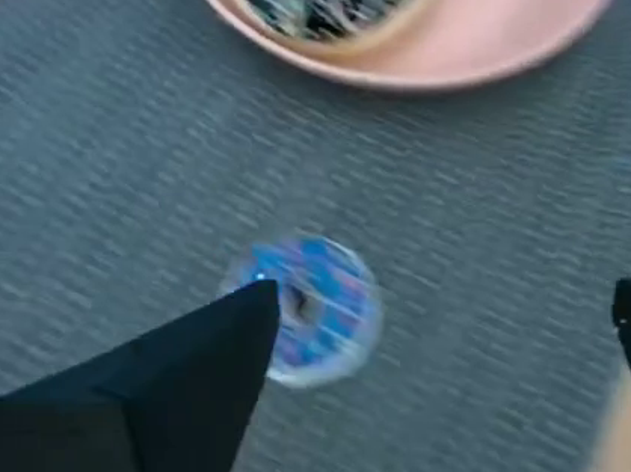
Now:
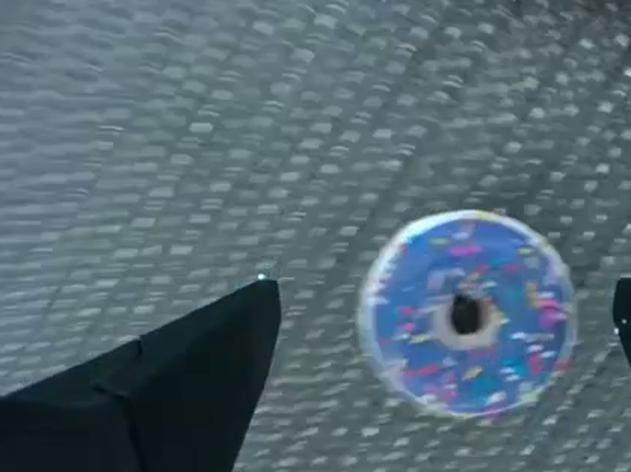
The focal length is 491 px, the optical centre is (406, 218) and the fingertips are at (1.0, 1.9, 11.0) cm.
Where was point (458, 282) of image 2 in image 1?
[292, 278]
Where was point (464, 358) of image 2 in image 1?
[306, 332]
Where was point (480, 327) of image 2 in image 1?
[313, 313]
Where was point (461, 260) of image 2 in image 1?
[291, 261]
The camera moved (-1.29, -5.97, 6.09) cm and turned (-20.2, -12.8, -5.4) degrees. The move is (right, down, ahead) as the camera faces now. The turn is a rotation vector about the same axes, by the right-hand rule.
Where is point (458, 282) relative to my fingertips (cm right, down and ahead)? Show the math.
In image 1: (292, 278)
Lens distortion: small
Without the rotation = (292, 278) rotated by (20.2, 12.8, 5.4) degrees = (407, 97)
Parallax in y = 97 − 282 = -185 px
Pixels from centre = 97 − 218 = -121 px
Depth = (focal length × move down − pixels from centre × move ahead) / parallax = (491 × (-5.97) − (-121) × 6.09) / (-185) = (-2931.27 − (-736.89)) / (-185) = -2194.38 / (-185) = 11.9 cm
Right of the camera = (x − centre x) × depth / focal length = (458 − 406) × 11.9 / 491 = 1.3 cm
Down from the camera = (y − centre y) × depth / focal length = (282 − 218) × 11.9 / 491 = 1.6 cm
From the fingertips = (right, down, depth) − fingertips = (1.3, 1.6, 11.9) − (1.0, 1.9, 11.0) = (0.3, -0.3, 0.9) cm
Would closing now pinch that exact spot? maybe
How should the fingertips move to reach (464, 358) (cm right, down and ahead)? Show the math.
In image 1: (306, 332)
Lens distortion: small
Without the rotation = (306, 332) rotated by (20.2, 12.8, 5.4) degrees = (417, 151)
Parallax in y = 151 − 358 = -207 px
Pixels from centre = 151 − 218 = -67 px
Depth = (focal length × move down − pixels from centre × move ahead) / parallax = (491 × (-5.97) − (-67) × 6.09) / (-207) = (-2931.27 − (-408.03)) / (-207) = -2523.24 / (-207) = 12.2 cm
Right of the camera = (x − centre x) × depth / focal length = (464 − 406) × 12.2 / 491 = 1.4 cm
Down from the camera = (y − centre y) × depth / focal length = (358 − 218) × 12.2 / 491 = 3.5 cm
From the fingertips = (right, down, depth) − fingertips = (1.4, 3.5, 12.2) − (1.0, 1.9, 11.0) = (0.4, 1.6, 1.2) cm
Would closing now pinch that exact spot? no
